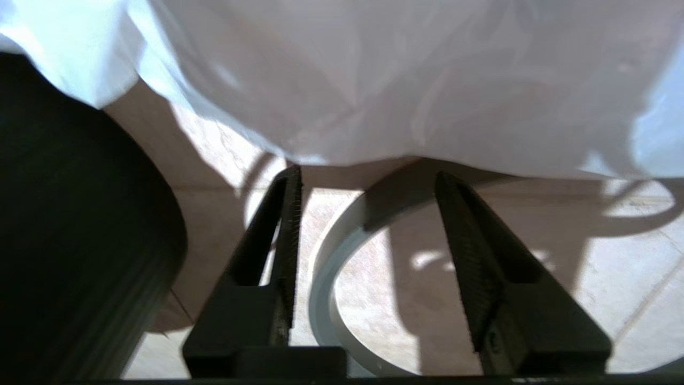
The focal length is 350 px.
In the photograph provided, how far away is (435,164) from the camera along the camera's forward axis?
12.8 centimetres

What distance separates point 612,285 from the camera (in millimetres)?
179

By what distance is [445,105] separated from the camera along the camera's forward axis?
0.13 meters

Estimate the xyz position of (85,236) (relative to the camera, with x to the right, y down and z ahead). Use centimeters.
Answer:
(-11.4, 1.9, 15.1)

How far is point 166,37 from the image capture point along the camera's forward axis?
12.5 centimetres

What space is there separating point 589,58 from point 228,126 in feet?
0.44

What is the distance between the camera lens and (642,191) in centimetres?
13.9

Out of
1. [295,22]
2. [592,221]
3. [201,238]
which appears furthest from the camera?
[201,238]

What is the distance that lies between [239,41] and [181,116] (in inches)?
1.87

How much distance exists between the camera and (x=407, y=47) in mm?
116

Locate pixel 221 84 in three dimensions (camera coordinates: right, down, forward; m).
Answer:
(-0.048, -0.043, 0.134)

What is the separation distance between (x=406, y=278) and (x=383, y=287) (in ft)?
0.06

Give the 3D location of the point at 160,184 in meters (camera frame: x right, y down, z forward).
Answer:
(-0.102, -0.005, 0.191)

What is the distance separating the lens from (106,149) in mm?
167

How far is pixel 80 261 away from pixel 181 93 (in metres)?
0.09

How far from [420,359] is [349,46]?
0.780ft

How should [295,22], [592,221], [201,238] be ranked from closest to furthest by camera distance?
[295,22], [592,221], [201,238]

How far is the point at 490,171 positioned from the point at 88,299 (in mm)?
175

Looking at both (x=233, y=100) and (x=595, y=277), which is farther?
(x=595, y=277)

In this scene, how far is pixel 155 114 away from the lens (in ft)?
0.50

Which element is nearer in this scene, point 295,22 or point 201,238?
point 295,22

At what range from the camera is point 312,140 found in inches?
5.71
